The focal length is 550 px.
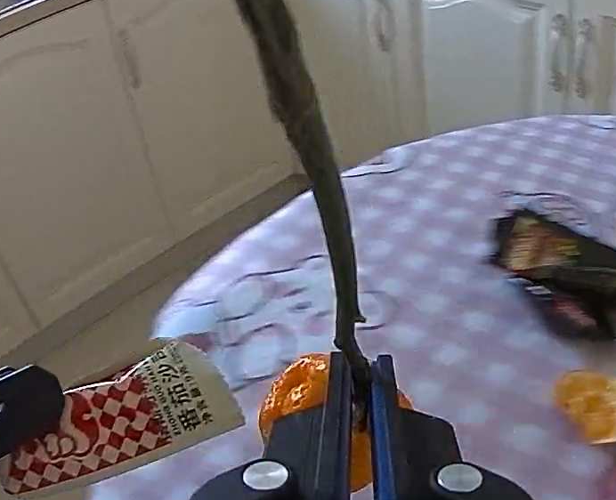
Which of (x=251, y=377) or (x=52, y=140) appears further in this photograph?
(x=52, y=140)

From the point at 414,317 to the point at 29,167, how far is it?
1061mm

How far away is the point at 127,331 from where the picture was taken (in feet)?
4.302

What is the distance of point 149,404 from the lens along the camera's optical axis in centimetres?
15.7

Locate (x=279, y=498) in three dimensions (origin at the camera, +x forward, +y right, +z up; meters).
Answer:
(0.076, -0.005, -0.037)

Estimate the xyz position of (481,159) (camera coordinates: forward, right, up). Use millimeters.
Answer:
(361, 118, 62)

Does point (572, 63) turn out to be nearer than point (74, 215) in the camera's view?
Yes

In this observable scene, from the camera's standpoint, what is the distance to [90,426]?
14.8 centimetres

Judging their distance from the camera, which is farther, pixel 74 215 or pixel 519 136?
pixel 74 215

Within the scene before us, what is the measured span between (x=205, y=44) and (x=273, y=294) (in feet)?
3.641

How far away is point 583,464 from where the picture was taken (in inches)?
7.09

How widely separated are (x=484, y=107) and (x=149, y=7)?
0.755 meters

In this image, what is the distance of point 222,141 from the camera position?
1404mm

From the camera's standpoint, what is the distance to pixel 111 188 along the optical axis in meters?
1.234

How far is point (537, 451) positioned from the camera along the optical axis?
190mm

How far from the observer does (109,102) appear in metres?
1.142

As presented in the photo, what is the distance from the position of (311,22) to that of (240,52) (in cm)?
19.9

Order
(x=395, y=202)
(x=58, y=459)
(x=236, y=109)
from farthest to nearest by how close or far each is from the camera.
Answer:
1. (x=236, y=109)
2. (x=395, y=202)
3. (x=58, y=459)

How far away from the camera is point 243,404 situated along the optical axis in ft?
0.765

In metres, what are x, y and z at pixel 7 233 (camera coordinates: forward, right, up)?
(1.091, -0.669, 0.031)

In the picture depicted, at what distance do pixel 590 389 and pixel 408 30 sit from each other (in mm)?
986

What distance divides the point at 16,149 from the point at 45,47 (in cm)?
22.1

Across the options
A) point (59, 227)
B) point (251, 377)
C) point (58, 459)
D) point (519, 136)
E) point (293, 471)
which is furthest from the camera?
point (59, 227)
